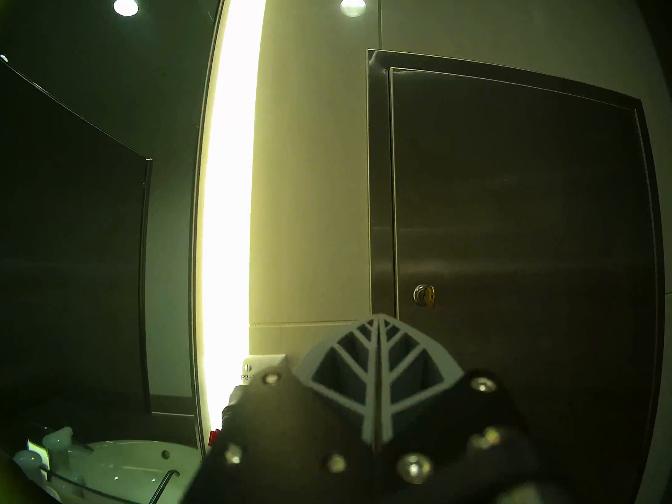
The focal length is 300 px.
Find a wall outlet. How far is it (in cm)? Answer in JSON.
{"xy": [257, 360], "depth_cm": 28.4}
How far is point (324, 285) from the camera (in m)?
0.304
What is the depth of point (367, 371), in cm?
8.7
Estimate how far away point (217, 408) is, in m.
0.257
